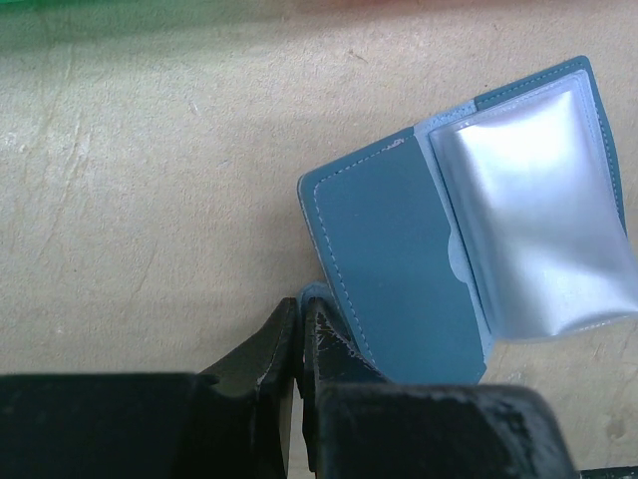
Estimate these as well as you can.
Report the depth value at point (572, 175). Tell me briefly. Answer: Point (572, 175) sits 15.4 cm from the camera.
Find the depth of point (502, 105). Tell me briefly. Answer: From where the picture was taken, point (502, 105) is about 15.2 cm away.
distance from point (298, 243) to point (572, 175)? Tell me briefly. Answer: The distance separating point (298, 243) and point (572, 175) is roughly 11.3 cm.
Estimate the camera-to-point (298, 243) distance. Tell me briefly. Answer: The camera sees point (298, 243) at a depth of 15.0 cm.
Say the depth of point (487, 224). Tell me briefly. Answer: From the viewpoint of this photo, point (487, 224) is 15.1 cm away.
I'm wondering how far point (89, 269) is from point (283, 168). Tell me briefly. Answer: The vector from point (283, 168) to point (89, 269) has a length of 7.7 cm.
